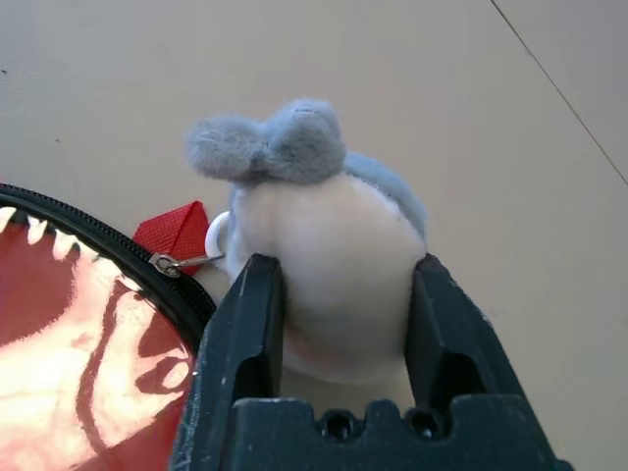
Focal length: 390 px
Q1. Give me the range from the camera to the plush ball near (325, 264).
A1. Roughly 101 mm.

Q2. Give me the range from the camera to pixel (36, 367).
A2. Roughly 124 mm.

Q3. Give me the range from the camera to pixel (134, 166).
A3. Roughly 164 mm.

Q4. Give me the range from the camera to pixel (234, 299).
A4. Roughly 96 mm.

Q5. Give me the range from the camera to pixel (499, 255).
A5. Roughly 217 mm.

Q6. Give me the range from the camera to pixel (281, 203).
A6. Roughly 102 mm.

